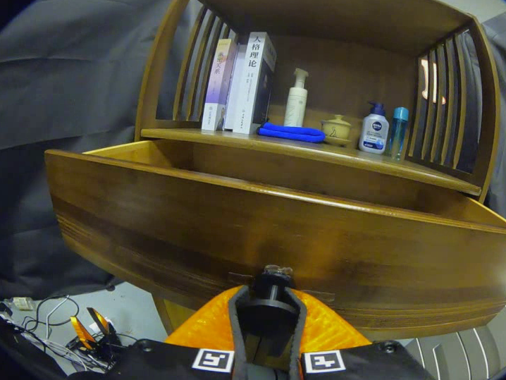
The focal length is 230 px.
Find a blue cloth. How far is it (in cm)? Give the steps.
Position in the image: (292, 132)
Endpoints: (259, 128), (325, 137)
Size in the image = √((325 − 259)² + (137 − 128)²) = 67 px
True size ≈ 13.5 cm
Distance from the camera = focal length × true size ÷ size in the image = 230 × 13.5 ÷ 67 = 46.3 cm
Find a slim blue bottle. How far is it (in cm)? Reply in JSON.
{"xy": [398, 129], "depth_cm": 45.8}
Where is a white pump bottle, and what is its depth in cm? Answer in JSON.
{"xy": [297, 99], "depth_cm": 47.2}
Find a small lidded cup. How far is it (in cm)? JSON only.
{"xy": [337, 130], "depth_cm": 48.4}
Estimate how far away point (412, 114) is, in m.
0.499
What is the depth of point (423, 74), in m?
0.431
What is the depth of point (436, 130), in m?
0.377
